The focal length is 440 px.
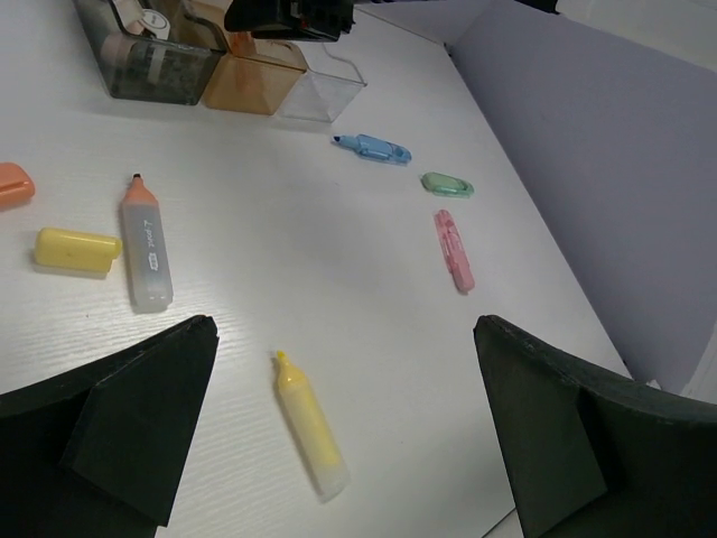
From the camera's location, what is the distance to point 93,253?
0.26m

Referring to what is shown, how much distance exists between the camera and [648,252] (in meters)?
0.67

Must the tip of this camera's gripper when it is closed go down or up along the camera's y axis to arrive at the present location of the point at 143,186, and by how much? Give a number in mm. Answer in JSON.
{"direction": "up", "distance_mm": 80}

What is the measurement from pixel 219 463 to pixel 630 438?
25.2 cm

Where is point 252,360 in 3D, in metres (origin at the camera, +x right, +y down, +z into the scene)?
(-0.077, 0.060, 0.308)

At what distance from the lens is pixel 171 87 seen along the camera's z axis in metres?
0.36

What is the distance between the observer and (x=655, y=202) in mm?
659

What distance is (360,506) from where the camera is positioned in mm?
304

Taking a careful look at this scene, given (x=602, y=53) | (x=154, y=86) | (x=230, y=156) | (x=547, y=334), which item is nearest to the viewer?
(x=154, y=86)

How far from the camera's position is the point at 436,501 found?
0.34m

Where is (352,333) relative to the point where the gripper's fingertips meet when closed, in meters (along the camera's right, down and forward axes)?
(-0.002, 0.033, 0.224)

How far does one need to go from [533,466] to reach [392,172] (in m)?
0.46

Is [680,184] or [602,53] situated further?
[602,53]

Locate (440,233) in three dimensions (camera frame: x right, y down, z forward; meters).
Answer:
(0.094, -0.049, 0.522)

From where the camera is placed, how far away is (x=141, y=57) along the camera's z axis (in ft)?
1.04

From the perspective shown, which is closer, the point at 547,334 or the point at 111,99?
the point at 111,99

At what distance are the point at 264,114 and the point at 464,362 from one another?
0.32 meters

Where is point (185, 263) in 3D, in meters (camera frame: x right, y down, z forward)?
(-0.126, -0.008, 0.312)

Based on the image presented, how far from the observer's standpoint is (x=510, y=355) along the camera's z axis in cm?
11.7

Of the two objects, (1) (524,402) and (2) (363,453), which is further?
(2) (363,453)

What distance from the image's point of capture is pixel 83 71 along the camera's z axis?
0.34 m

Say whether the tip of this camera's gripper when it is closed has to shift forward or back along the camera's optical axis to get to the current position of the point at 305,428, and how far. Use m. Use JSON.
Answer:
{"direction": "forward", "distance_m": 0.150}

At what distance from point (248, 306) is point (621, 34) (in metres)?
0.30

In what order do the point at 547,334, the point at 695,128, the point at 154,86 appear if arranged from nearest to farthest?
1. the point at 154,86
2. the point at 547,334
3. the point at 695,128

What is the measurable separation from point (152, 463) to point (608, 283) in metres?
0.76

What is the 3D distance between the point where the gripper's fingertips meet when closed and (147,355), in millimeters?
64

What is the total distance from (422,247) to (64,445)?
1.439 ft
